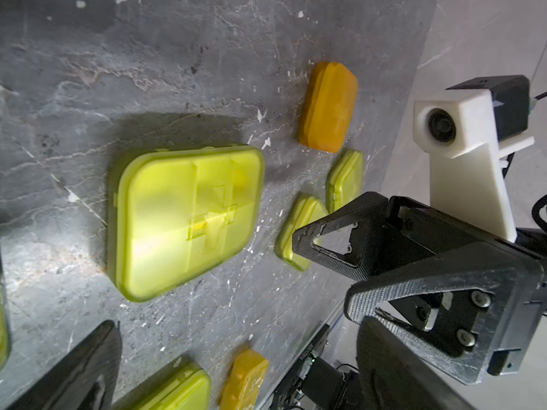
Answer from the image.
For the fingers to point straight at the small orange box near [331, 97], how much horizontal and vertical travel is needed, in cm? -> right by 7.9 / up by 4.2
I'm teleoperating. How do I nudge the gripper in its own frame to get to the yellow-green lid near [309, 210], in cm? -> right by 7.2 / down by 6.2 / forward by 17.4
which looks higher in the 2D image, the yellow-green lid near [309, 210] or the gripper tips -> the yellow-green lid near [309, 210]
